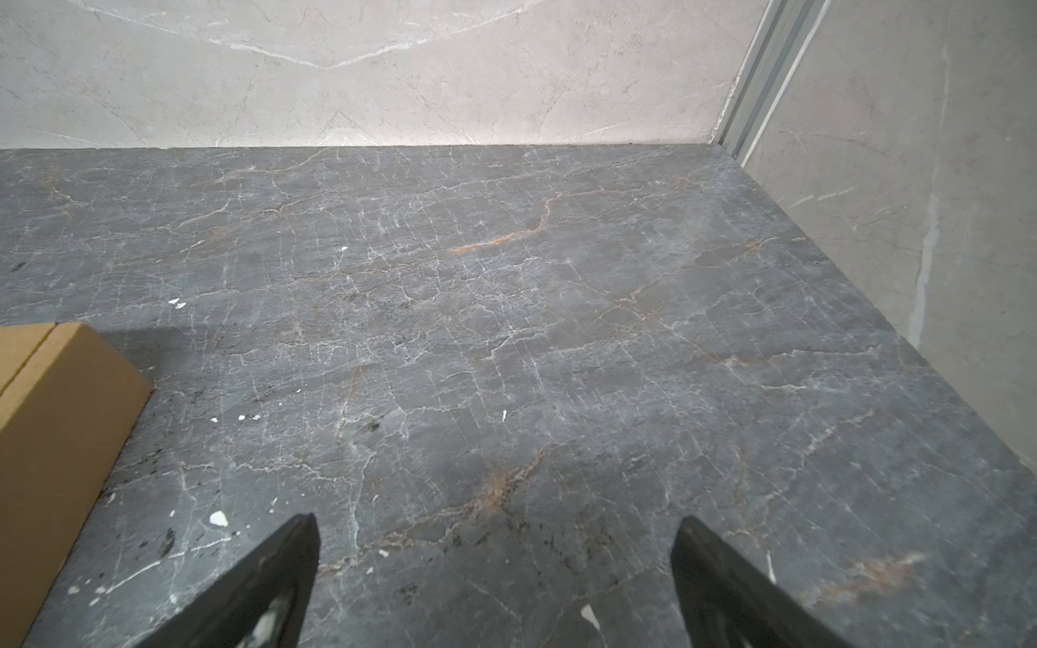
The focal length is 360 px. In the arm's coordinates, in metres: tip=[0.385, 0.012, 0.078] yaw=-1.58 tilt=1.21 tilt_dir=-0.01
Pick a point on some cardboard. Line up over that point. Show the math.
Cardboard: at (73, 392)
Where the gripper would land: (489, 585)
Gap right in the image ≈ -0.181 m
Gap up in the image ≈ 0.059 m
Image right, in the arm's axes = (cos(yaw), sin(yaw)) = (cos(-1.58), sin(-1.58)) = (-0.009, -1.000)
Image up, in the arm's axes = (-sin(yaw), cos(yaw)) = (1.000, -0.009)
Move = gap right * image right + gap up * image up = -0.181 * (-0.009, -1.000) + 0.059 * (1.000, -0.009) = (0.061, 0.180) m
New position = tip + move = (0.385, 0.012) + (0.061, 0.180) = (0.446, 0.192) m
Length of the move = sqrt(0.061^2 + 0.180^2) = 0.190 m
Already lined up (within 0.02 m)? 0.190 >= 0.02, so no
